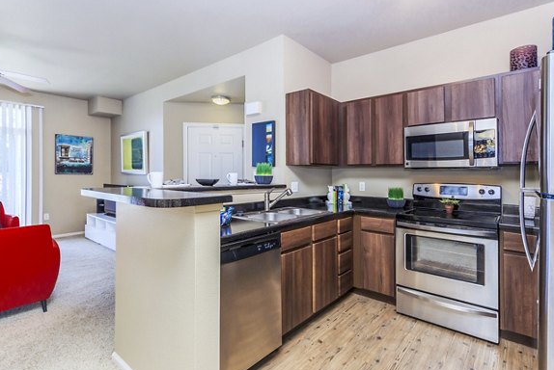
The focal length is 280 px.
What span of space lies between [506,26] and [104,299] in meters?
4.72

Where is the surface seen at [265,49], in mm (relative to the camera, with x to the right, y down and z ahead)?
(-125, -1529, 3186)

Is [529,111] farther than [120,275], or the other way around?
[529,111]

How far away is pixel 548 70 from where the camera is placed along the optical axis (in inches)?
52.6

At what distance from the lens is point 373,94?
3.46 m

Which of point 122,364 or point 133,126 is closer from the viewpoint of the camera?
point 122,364

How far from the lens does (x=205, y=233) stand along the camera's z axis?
52.8 inches

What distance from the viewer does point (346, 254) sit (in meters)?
2.83

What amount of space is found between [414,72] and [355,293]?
253 cm

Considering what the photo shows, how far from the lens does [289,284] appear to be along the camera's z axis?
213 cm

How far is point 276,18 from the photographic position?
8.89ft

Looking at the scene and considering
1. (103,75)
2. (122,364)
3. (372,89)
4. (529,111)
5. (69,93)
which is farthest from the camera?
(69,93)

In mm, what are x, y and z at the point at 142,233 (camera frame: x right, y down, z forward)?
(-766, 277, 1605)

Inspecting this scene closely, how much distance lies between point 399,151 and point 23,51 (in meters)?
4.59

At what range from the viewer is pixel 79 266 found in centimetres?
384

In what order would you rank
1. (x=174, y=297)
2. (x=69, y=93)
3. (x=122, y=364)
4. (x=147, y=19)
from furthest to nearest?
(x=69, y=93) > (x=147, y=19) > (x=122, y=364) > (x=174, y=297)

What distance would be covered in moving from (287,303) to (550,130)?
72.0 inches

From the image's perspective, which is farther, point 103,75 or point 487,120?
point 103,75

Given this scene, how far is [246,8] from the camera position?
254 centimetres

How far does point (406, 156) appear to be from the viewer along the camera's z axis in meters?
2.89

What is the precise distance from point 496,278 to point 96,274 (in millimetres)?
4188

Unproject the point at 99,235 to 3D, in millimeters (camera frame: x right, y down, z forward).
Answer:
(-3167, 906, 5039)

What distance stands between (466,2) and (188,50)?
288 cm
